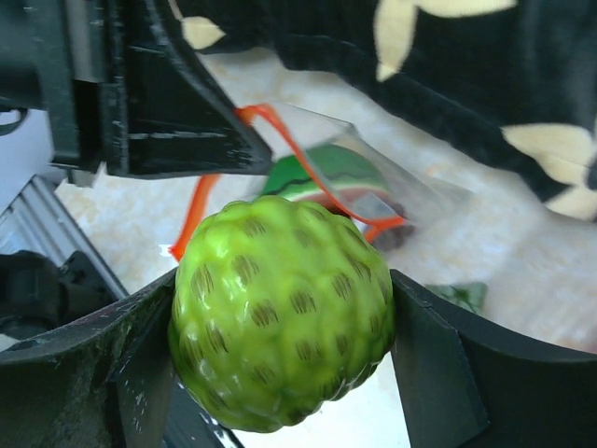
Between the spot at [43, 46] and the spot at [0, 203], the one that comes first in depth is the spot at [43, 46].
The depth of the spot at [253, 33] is 18in.
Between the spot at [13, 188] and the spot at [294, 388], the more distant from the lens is the spot at [13, 188].
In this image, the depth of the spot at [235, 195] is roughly 19in.
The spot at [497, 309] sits 13in from the camera.
